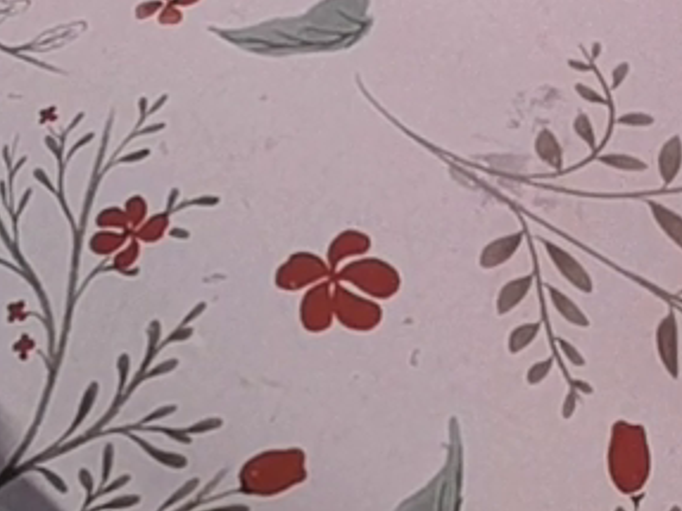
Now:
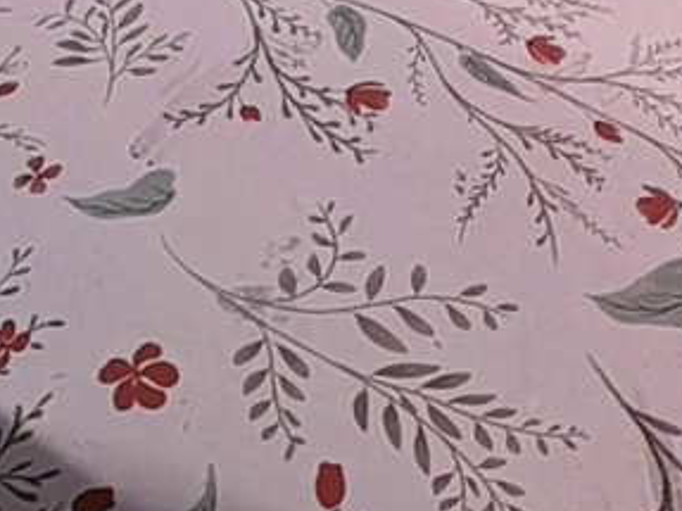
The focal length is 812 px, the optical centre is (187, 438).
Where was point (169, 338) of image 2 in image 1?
[381, 225]
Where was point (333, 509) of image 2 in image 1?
[634, 494]
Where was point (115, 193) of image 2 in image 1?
[283, 22]
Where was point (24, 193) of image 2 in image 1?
[152, 25]
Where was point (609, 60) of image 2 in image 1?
out of view
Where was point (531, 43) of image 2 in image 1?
out of view
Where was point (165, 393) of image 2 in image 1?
[379, 306]
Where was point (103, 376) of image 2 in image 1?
[283, 279]
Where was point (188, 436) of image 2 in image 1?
[418, 373]
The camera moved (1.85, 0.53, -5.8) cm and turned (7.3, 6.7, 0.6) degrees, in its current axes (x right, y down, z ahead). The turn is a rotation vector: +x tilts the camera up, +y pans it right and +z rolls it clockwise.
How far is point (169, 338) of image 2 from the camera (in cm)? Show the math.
Same point in image 1: (381, 225)
Lens distortion: too large to triangulate
Estimated depth ~ 17.8 cm
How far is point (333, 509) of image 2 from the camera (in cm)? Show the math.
Same point in image 1: (634, 494)
Lens distortion: too large to triangulate
Estimated depth ~ 15.8 cm
